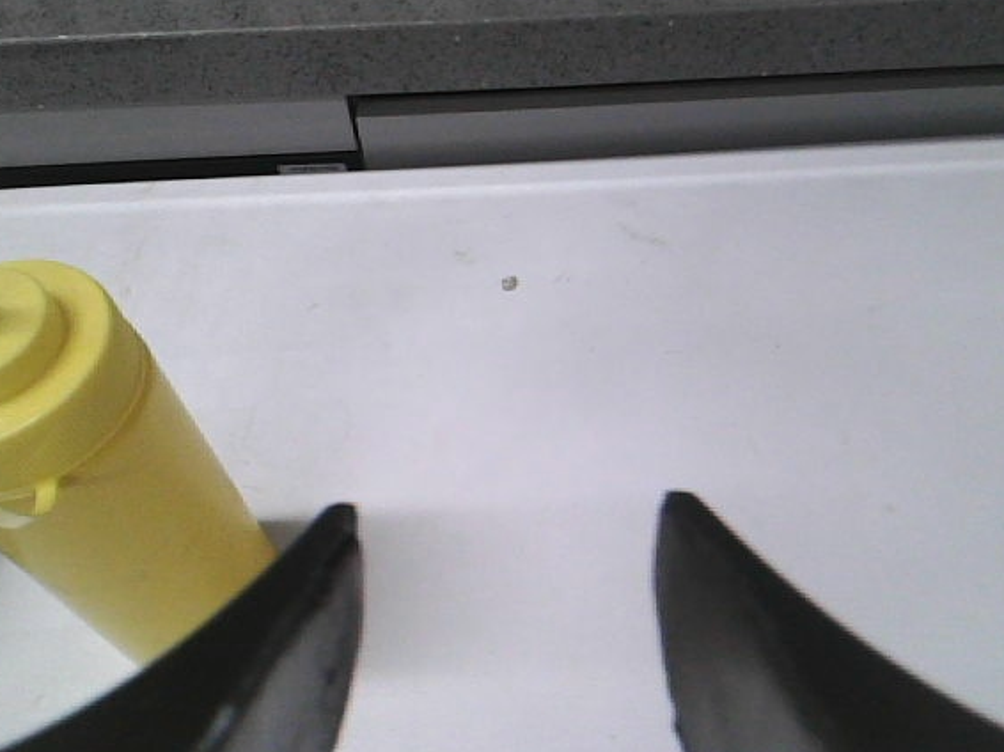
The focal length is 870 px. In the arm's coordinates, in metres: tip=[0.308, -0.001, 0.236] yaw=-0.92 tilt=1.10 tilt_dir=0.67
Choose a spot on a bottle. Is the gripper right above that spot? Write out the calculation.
Bottle: at (80, 465)
Spot straight below the gripper: below the image
Gap right in the image: about -0.110 m
Gap up in the image: about 0.064 m
Image right, in the arm's axes = (cos(yaw), sin(yaw)) = (cos(-0.92), sin(-0.92)) = (0.606, -0.796)
Image up, in the arm's axes = (-sin(yaw), cos(yaw)) = (0.796, 0.606)
Move = gap right * image right + gap up * image up = -0.110 * (0.606, -0.796) + 0.064 * (0.796, 0.606) = (-0.016, 0.126) m
New position = tip + move = (0.308, -0.001) + (-0.016, 0.126) = (0.292, 0.125) m
Distance to move = sqrt((-0.016)^2 + 0.126^2) = 0.127 m
Lined up (within 0.02 m)? 0.127 >= 0.02, so no
